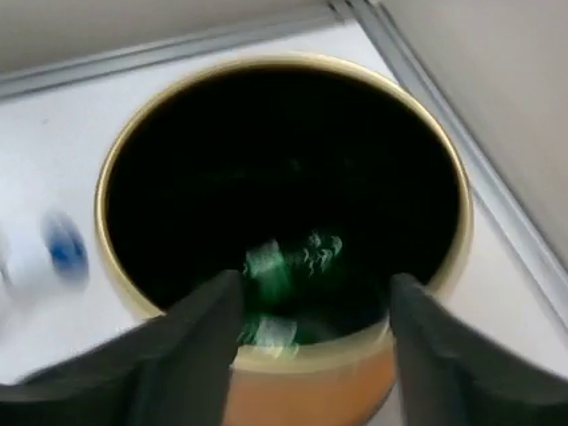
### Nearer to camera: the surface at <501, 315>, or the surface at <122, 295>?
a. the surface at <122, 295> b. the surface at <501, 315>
a. the surface at <122, 295>

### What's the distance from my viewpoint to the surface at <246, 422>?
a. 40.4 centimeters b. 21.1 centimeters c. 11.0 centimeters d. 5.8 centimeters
a. 40.4 centimeters

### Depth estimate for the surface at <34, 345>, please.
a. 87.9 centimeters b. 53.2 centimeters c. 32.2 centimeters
b. 53.2 centimeters

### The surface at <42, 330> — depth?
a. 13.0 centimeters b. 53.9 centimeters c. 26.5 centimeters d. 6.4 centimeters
b. 53.9 centimeters

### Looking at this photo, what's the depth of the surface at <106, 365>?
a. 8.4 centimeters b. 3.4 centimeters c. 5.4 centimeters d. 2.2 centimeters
a. 8.4 centimeters

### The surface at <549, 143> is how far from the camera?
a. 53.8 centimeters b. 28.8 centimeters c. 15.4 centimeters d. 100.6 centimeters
a. 53.8 centimeters

